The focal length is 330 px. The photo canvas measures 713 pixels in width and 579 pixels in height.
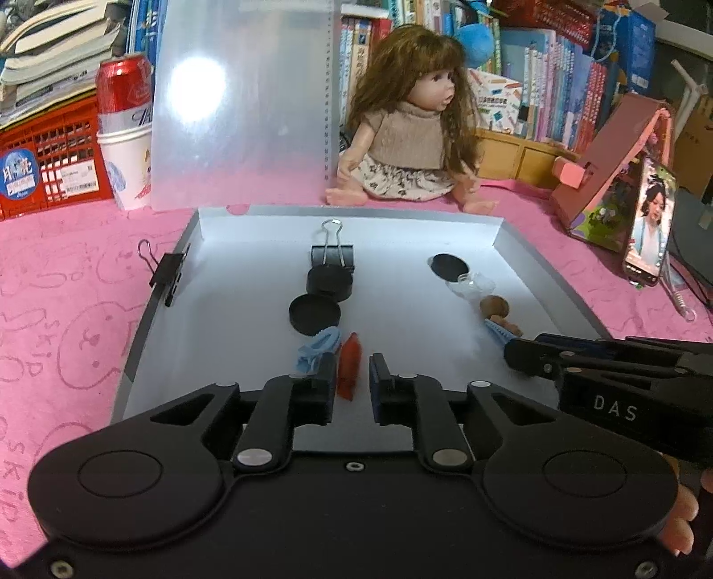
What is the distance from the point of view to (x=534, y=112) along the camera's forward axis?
474 millimetres

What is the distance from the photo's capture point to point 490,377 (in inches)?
7.65

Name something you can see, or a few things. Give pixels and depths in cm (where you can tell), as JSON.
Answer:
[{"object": "black binder clip", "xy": [332, 256], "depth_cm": 25.6}, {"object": "grey tray", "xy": [143, 321], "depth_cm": 15.5}, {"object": "red crate", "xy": [45, 169]}, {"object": "clear clipboard", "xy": [241, 103]}, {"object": "doll", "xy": [410, 134], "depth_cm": 37.4}, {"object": "cup", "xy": [125, 134], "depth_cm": 26.6}]

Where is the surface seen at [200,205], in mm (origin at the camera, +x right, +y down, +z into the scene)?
(-170, -82, 333)

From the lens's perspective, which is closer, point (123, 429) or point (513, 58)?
point (123, 429)

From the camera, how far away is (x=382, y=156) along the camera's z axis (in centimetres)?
39.4

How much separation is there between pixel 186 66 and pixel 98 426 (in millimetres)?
363

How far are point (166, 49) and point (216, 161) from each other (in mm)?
160

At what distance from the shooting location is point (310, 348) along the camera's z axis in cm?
18.5

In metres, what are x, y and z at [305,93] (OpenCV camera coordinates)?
(-0.058, -0.222, 0.348)

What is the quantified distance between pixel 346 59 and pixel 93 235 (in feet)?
1.210

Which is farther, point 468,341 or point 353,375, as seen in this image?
point 468,341

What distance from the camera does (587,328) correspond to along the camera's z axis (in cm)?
20.8

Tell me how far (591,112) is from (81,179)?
923 millimetres

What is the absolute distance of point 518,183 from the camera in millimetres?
514

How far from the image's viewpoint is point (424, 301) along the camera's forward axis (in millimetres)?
245

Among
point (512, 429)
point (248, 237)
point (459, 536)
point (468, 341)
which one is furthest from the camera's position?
point (248, 237)

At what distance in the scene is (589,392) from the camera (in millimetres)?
108
